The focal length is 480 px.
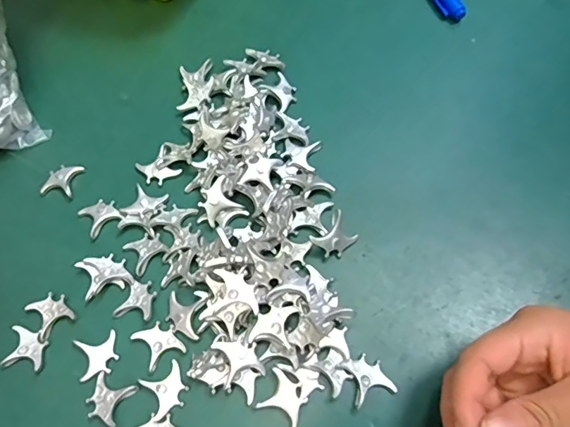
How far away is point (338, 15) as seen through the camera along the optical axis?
14.47 inches

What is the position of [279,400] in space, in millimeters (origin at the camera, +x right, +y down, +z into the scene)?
(-3, 101, 255)

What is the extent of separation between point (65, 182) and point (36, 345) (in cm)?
11.0

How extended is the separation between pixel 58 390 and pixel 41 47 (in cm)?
26.7

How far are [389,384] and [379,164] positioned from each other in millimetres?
137

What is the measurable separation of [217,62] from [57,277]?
18.8 centimetres

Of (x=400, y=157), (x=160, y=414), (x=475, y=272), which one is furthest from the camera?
(x=400, y=157)

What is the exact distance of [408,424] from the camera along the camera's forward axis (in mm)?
253

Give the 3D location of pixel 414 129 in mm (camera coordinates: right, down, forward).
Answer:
(84, -55, 332)

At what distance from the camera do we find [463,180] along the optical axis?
31.5 centimetres

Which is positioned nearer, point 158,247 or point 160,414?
point 160,414

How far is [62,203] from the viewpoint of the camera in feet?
1.03

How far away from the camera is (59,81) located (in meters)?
0.36

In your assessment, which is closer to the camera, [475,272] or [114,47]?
[475,272]

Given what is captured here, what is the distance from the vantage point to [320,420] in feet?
0.83

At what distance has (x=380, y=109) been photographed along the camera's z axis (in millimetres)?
337

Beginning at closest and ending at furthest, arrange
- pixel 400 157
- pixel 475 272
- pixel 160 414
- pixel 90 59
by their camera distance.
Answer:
pixel 160 414, pixel 475 272, pixel 400 157, pixel 90 59

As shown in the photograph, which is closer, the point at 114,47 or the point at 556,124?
the point at 556,124

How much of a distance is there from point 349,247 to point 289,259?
38 mm

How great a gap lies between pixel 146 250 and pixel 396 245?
153mm

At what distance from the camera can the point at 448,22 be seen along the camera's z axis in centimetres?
36.6

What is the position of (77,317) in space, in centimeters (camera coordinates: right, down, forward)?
(-12.7, 6.3, 27.9)

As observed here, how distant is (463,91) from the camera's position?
1.122 feet
